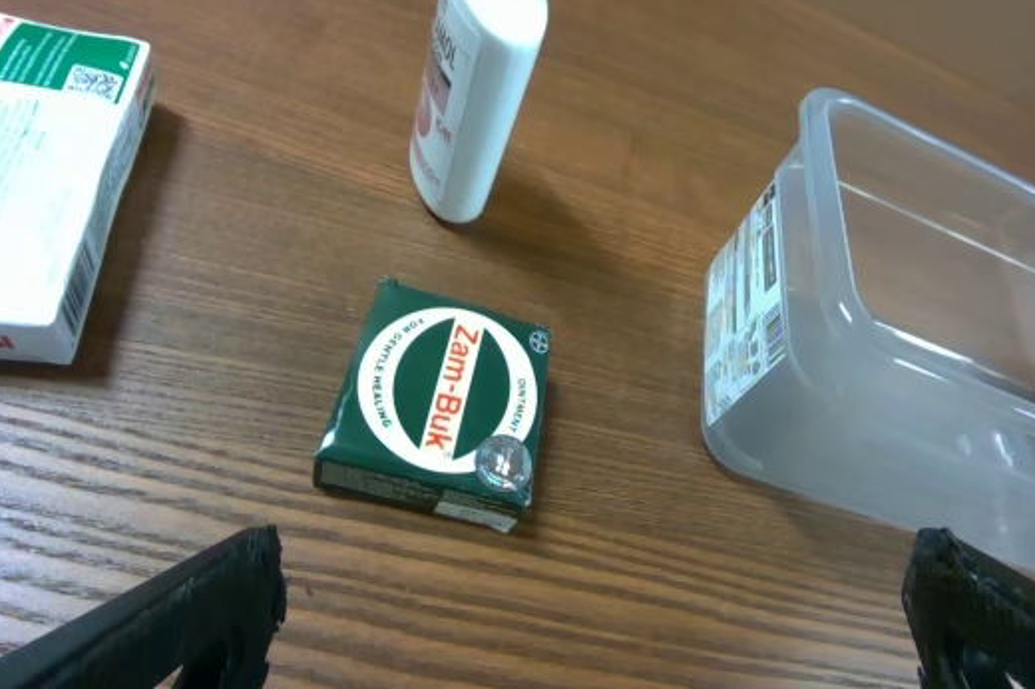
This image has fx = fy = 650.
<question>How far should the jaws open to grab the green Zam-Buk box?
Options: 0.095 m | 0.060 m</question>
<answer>0.060 m</answer>
